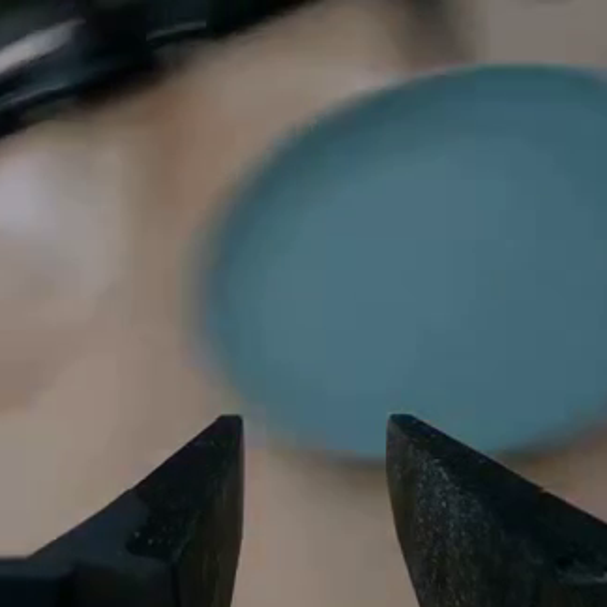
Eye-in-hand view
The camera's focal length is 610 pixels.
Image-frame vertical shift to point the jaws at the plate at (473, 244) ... up
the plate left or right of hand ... right
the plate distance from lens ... 23.4 cm
